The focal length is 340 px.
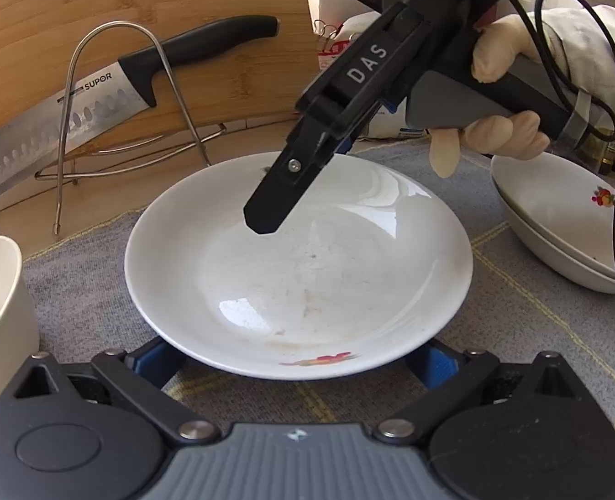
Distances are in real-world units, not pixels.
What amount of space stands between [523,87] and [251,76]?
0.21 metres

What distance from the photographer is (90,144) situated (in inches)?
8.51

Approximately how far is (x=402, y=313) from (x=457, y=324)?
40 millimetres

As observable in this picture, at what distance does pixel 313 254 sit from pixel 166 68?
17.1cm

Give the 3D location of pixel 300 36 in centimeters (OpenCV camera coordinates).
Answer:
(-0.5, -19.4, 26.7)

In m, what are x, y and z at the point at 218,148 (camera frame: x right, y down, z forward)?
(-0.094, -0.107, 0.342)

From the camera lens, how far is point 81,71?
0.19m

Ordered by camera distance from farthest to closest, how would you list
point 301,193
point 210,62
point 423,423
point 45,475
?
point 210,62, point 301,193, point 423,423, point 45,475

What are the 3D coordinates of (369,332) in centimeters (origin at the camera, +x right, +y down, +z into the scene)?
(2.8, 3.7, 15.0)

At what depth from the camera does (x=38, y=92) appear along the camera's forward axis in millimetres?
183

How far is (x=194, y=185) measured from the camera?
8.02 inches

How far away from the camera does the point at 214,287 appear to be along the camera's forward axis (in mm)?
174

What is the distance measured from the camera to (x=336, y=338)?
0.15 m

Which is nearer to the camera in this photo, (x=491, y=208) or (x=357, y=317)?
(x=357, y=317)

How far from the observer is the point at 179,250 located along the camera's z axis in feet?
0.59

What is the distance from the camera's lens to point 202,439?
0.06 meters

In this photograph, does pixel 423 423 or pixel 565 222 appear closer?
pixel 423 423

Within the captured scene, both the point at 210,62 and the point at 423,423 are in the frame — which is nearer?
the point at 423,423

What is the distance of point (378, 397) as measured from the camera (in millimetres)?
137

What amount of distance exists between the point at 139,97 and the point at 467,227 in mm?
267

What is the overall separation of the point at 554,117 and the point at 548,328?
0.406 feet

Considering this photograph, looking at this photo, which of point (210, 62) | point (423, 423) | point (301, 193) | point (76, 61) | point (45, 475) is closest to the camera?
point (45, 475)

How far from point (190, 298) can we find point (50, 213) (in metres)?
0.20
